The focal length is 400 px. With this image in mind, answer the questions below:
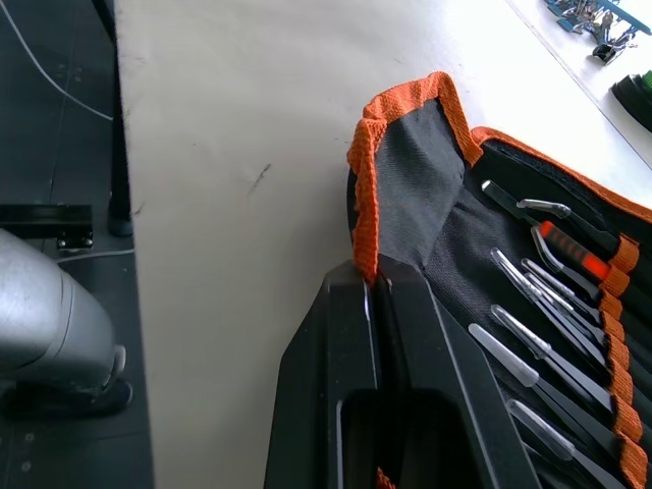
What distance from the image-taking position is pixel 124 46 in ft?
0.491

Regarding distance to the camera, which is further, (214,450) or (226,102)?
(226,102)

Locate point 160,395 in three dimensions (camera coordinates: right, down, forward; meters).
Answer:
(-0.038, 0.034, 0.089)

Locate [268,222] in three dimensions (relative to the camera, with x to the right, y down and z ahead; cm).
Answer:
(-1.9, -0.6, 12.6)

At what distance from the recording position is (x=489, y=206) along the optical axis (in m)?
0.169

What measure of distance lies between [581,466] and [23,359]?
37.3 cm

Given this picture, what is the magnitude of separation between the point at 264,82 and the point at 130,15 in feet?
0.197

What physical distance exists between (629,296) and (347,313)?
166 millimetres

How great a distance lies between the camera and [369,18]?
0.238m

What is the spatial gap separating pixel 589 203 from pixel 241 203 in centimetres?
16.4

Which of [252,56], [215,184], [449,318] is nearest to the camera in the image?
[449,318]

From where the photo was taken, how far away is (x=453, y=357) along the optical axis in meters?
0.061

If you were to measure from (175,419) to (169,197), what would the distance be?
6.4 centimetres

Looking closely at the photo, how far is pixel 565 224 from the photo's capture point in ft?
0.593

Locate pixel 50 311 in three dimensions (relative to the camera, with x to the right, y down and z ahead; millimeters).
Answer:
(-222, 55, 314)

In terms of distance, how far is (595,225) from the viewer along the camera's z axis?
0.605 feet

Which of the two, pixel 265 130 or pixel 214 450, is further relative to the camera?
pixel 265 130

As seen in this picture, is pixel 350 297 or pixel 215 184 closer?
pixel 350 297

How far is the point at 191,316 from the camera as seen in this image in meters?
0.102

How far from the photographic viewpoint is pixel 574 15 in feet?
1.525

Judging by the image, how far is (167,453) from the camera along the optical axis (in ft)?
0.272

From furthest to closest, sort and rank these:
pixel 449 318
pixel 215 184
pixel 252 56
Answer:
pixel 252 56
pixel 215 184
pixel 449 318

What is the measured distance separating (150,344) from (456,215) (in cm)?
11.6
